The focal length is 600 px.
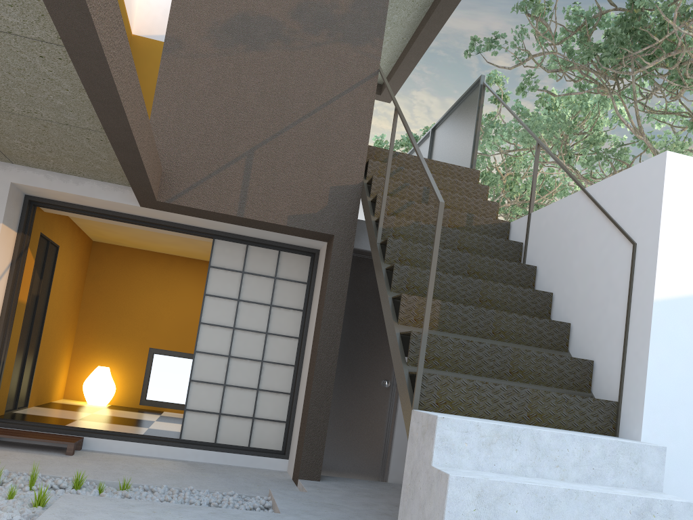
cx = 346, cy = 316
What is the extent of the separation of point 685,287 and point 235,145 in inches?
132

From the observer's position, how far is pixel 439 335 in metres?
3.23

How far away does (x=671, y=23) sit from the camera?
487cm

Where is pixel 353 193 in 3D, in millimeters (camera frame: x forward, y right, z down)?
(4966, 59, -1018)

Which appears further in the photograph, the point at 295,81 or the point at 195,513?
the point at 295,81

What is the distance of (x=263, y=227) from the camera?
498 cm

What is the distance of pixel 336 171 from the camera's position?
4.95m

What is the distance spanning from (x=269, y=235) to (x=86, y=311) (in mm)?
3690

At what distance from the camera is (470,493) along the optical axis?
2377 millimetres

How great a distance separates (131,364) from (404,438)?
4.19m

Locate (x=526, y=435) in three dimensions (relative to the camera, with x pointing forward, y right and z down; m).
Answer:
(2.66, 0.80, 0.53)

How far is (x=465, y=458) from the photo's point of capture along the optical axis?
2593 millimetres

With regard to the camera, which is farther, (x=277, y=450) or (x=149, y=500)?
(x=277, y=450)

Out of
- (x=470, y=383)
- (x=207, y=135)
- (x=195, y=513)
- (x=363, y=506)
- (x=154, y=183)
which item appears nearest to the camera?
(x=470, y=383)

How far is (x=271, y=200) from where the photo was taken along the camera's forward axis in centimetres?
481

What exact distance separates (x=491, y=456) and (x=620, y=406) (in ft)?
3.19

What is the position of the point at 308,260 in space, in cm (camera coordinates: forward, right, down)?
(564, -36, -53)

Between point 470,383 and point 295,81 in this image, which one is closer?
point 470,383

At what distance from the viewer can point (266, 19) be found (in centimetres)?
491

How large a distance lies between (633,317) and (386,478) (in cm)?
274

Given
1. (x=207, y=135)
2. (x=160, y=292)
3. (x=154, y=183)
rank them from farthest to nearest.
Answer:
(x=160, y=292) → (x=207, y=135) → (x=154, y=183)

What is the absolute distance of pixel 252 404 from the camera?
17.8ft

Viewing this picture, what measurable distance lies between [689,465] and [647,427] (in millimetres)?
307
